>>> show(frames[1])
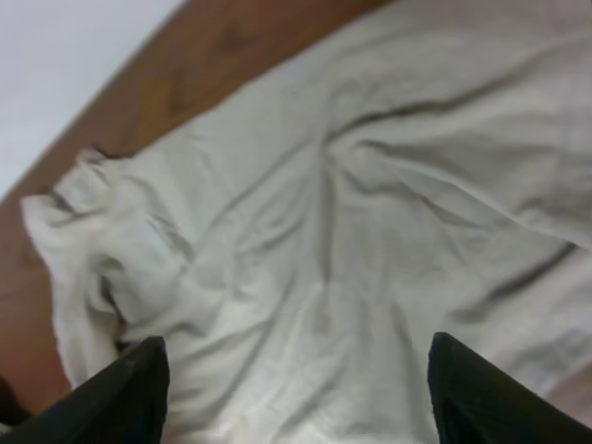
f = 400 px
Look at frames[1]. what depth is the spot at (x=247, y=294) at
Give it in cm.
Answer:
40.0 centimeters
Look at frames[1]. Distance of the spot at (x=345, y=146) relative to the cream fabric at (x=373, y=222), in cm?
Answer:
7.2 centimeters
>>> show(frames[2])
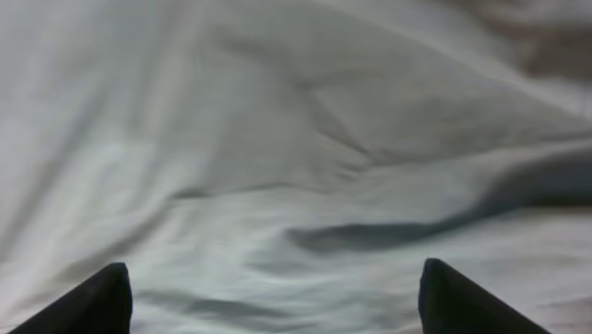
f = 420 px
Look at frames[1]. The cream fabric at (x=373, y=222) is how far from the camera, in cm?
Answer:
34.5 centimeters
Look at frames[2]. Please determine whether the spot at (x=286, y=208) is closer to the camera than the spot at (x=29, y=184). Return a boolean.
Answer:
True
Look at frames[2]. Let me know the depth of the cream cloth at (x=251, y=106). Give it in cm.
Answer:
23.3 centimeters
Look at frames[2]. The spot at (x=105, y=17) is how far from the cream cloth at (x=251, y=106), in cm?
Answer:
10.3 centimeters
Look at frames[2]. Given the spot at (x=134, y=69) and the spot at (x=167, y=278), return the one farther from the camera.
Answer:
The spot at (x=167, y=278)
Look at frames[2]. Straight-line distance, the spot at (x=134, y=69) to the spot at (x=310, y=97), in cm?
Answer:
11.0 centimeters
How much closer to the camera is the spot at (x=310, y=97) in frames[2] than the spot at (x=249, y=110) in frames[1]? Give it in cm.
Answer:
17.9 centimeters
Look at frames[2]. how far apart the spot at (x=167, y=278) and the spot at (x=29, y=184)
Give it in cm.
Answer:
12.9 centimeters
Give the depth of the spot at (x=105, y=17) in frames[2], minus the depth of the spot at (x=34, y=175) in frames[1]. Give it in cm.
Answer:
-31.9 centimeters
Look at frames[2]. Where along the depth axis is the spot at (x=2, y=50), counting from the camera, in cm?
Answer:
26.4 centimeters
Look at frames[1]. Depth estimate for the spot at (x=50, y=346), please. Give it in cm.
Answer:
53.9 centimeters
